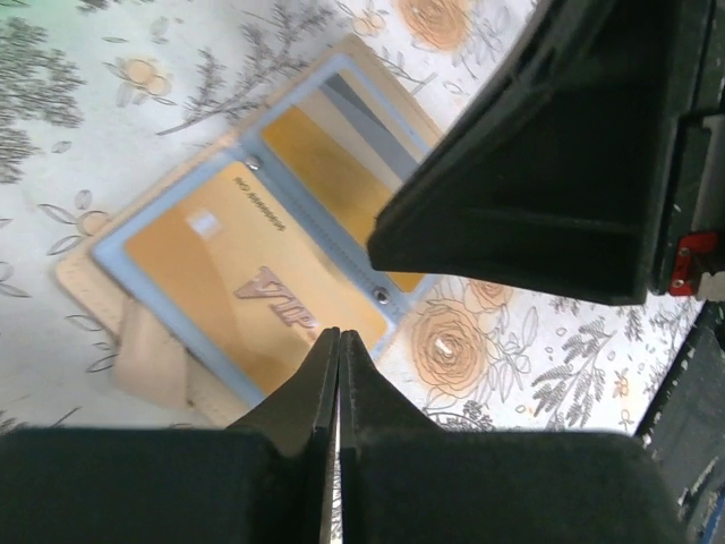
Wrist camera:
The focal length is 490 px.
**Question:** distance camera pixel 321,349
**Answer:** 0.124 meters

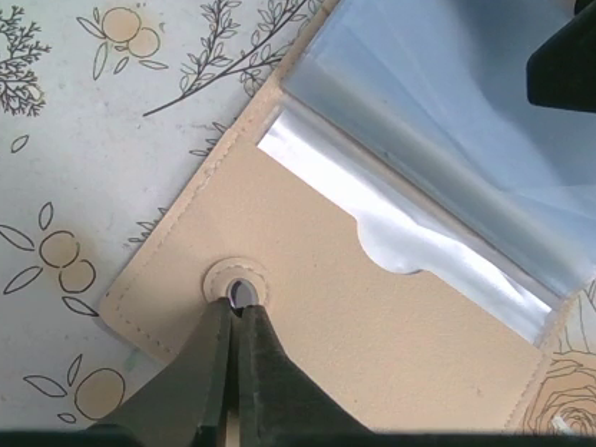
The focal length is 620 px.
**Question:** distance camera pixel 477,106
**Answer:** 0.169 meters

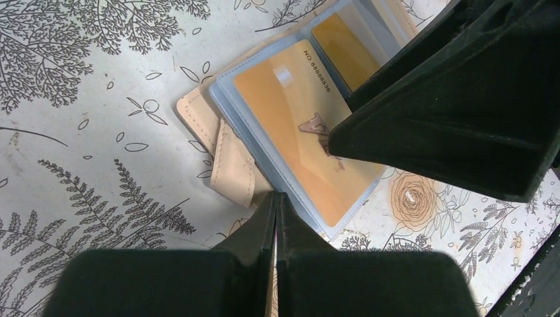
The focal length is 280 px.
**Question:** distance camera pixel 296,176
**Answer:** 0.138 meters

